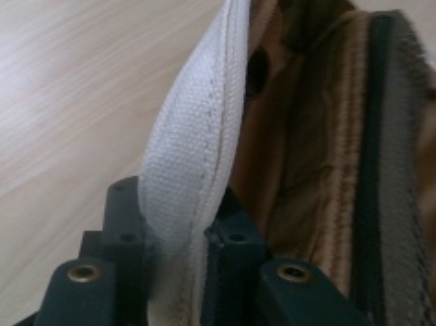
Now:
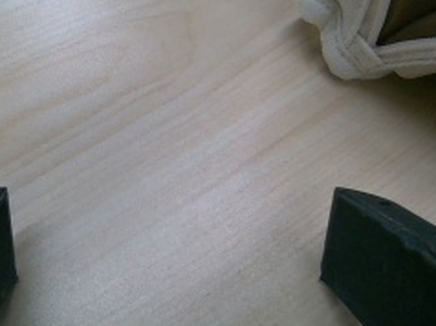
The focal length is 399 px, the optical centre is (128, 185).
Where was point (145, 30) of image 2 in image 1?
out of view
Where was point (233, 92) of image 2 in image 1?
[15, 291]
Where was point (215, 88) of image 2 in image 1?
[2, 291]
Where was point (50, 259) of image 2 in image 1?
out of view
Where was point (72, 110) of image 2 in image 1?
out of view
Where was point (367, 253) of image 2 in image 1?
on the gripper
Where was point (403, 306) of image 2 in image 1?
on the gripper
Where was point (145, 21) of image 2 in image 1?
out of view
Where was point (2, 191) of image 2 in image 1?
on the gripper
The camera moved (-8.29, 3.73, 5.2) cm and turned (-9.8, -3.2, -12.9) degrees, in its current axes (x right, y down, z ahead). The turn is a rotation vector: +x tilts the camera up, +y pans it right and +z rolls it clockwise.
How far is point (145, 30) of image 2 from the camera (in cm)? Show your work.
In image 1: out of view, so can't triangulate
Depth by eye ≈ 15.0 cm
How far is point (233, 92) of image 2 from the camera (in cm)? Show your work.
In image 1: (15, 291)
Lens distortion: small
Corrected for the turn = (15, 291) rotated by (9.8, 3.2, 12.9) degrees = (29, 196)
Disparity in x = 29 - 233 = -204 px
Pixels from centre = 29 - 128 = -99 px
Depth = (focal length · move right - pixels from centre · move ahead) / disparity = (399 · (-8.29) - (-99) · 5.2) / (-204) = (-3307.71 - (-514.8)) / (-204) = -2792.91 / (-204) = 13.7 cm
